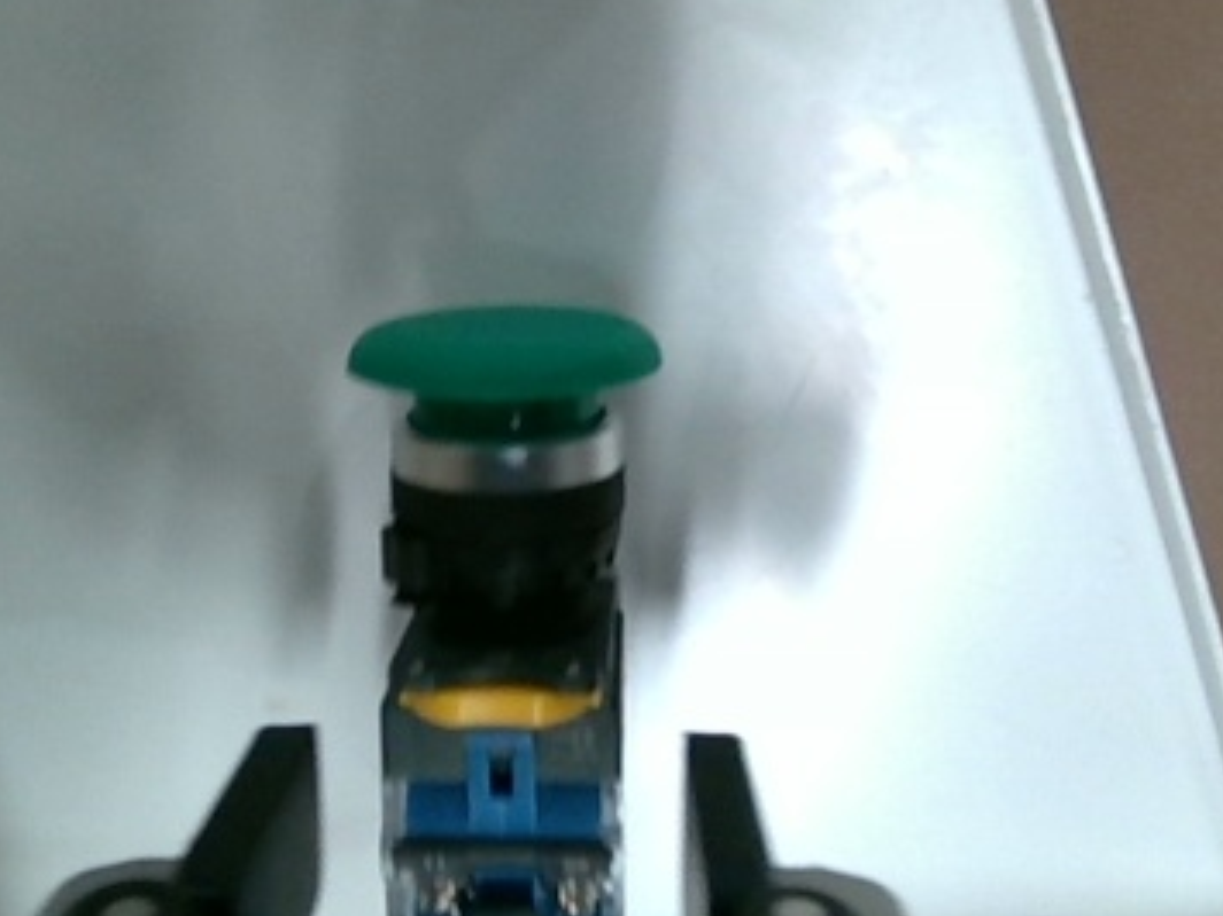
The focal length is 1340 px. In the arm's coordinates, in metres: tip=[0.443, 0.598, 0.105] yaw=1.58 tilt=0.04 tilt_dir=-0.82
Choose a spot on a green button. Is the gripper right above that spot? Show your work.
Green button: at (504, 566)
Going straight down, the gripper lands at: (516, 753)
Error right in the image: about -0.002 m
Error up in the image: about 0.025 m
Image right, in the arm's axes = (cos(yaw), sin(yaw)) = (cos(1.58), sin(1.58)) = (-0.009, 1.000)
Image up, in the arm's axes = (-sin(yaw), cos(yaw)) = (-1.000, -0.009)
Move = error right * image right + error up * image up = -0.002 * (-0.009, 1.000) + 0.025 * (-1.000, -0.009) = (-0.025, -0.002) m
Goal = tip + move = (0.443, 0.598) + (-0.025, -0.002) = (0.418, 0.596) m
Distance to move = sqrt((-0.025)^2 + (-0.002)^2) = 0.025 m
Lined up (within 0.02 m)? 0.025 >= 0.02, so no
